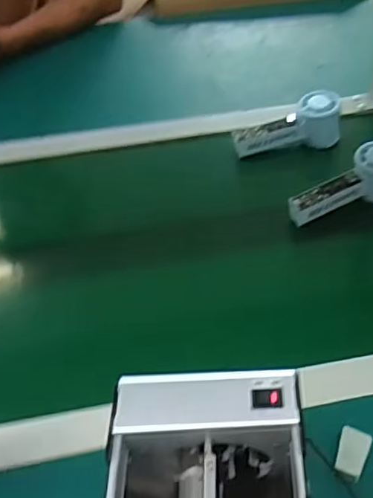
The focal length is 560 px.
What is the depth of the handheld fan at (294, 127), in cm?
78.4
